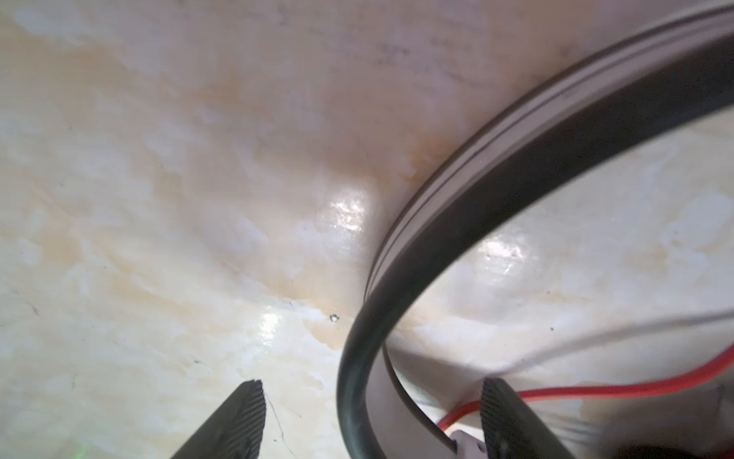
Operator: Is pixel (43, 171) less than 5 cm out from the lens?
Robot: No
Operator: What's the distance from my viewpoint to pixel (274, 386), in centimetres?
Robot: 14.0 cm, roughly.
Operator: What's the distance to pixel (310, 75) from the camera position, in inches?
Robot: It's 2.9 in away.
